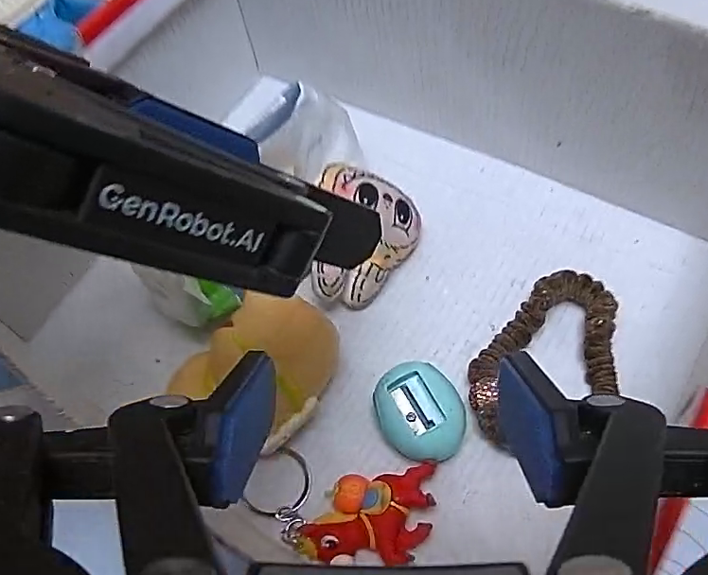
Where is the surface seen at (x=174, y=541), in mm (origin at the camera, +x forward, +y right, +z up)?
(65, -18, -25)

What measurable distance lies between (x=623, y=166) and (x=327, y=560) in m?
0.197

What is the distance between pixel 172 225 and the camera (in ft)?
0.373

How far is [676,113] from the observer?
0.791 feet

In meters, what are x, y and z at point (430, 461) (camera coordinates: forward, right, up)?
(0.255, 0.027, -0.065)

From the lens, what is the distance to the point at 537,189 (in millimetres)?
315

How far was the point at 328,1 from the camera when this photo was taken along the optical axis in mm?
307

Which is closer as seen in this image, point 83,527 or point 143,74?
point 83,527

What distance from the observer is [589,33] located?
0.784 feet

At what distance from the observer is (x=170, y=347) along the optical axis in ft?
1.006

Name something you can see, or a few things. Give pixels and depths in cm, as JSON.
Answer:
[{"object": "teal sharpener", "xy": [422, 409], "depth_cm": 25.5}, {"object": "red keychain", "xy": [371, 519], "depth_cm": 24.3}, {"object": "cartoon-face charm", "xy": [401, 234], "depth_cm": 29.3}, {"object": "brown scrunchie", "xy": [545, 324], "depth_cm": 28.2}]

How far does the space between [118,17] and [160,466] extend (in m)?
0.254

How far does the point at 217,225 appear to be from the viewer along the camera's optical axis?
0.120m

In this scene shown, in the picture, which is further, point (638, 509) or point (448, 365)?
point (448, 365)

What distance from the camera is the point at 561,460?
95 mm

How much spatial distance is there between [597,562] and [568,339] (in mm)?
226

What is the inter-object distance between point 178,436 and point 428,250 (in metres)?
0.227

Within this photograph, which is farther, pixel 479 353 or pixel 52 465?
pixel 479 353
